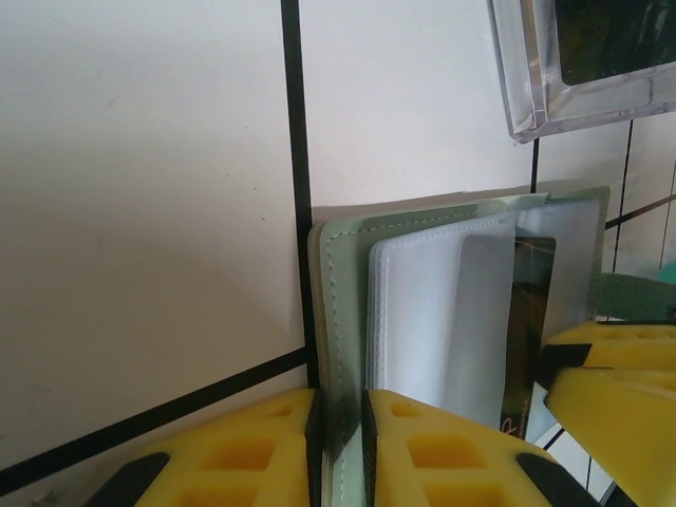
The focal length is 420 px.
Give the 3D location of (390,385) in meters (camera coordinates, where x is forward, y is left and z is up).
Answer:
(0.099, -0.013, -0.031)

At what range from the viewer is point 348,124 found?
0.088 m

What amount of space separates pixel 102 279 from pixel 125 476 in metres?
0.028

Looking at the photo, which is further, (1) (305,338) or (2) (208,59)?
(1) (305,338)

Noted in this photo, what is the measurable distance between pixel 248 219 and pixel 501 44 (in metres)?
0.094

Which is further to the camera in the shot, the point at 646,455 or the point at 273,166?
the point at 646,455

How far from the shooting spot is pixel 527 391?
0.150 m

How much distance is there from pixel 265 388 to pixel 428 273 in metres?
0.046

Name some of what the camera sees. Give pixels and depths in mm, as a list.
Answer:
- card holder [343,280]: 89 mm

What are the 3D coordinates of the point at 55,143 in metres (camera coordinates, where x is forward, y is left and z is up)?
(0.056, 0.038, 0.015)

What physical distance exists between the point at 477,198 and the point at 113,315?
0.334ft

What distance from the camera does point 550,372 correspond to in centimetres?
14.8

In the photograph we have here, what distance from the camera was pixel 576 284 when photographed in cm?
17.1

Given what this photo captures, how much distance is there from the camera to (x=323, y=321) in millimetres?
88

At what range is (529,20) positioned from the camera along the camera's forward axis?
0.125 metres

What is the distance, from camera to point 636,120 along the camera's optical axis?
20.8cm

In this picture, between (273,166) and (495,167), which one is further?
(495,167)

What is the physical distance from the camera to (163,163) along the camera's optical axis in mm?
65
